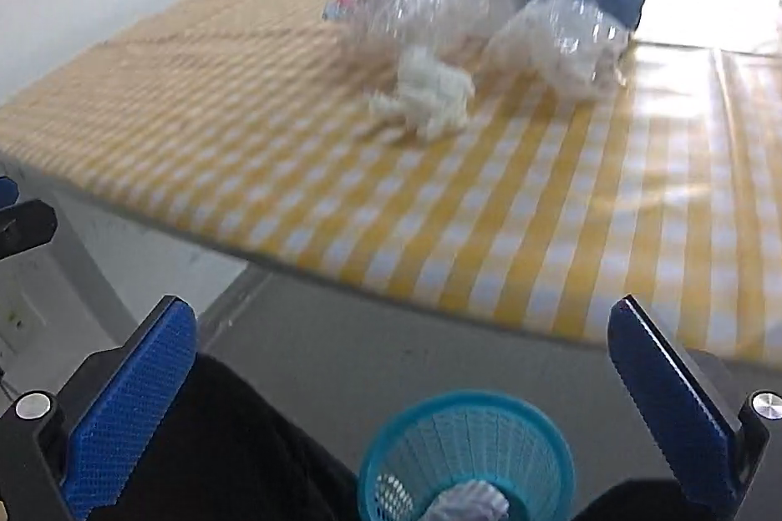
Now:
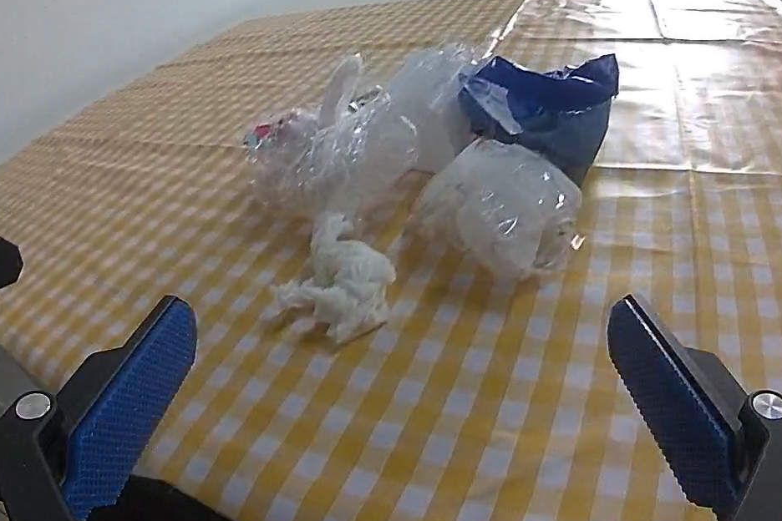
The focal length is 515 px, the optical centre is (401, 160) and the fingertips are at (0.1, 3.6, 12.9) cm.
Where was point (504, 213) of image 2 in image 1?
[567, 35]
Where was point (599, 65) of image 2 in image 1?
out of view
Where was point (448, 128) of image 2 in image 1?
out of view
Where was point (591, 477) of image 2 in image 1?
[655, 226]
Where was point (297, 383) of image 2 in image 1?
[391, 171]
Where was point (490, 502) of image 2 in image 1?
[573, 242]
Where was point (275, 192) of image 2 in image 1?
[362, 37]
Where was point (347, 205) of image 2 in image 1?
[429, 43]
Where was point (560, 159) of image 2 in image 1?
[608, 10]
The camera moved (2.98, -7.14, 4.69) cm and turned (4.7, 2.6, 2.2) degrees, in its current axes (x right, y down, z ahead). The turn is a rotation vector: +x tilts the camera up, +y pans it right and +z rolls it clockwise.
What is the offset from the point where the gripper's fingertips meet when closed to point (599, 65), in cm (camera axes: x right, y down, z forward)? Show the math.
Match in image 1: out of view, so can't triangulate
Depth ≈ 28.2 cm
Right of the camera ≈ 11.6 cm
Down from the camera ≈ -5.5 cm
From the fingertips = (right, down, depth) - fingertips = (11.6, -5.5, 28.2) - (0.1, 3.6, 12.9) = (11.5, -9.1, 15.3) cm
Between the fingers? no
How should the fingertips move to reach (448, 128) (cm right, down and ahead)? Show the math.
Match in image 1: out of view, so can't triangulate
Depth ≈ 31.4 cm
Right of the camera = (x - centre x) * depth / focal length = (448 - 401) * 31.4 / 515 = 2.9 cm
Down from the camera = (y - centre y) * depth / focal length = (128 - 160) * 31.4 / 515 = -2.0 cm
From the fingertips = (right, down, depth) - fingertips = (2.9, -2.0, 31.4) - (0.1, 3.6, 12.9) = (2.8, -5.6, 18.5) cm
Between the fingers? no
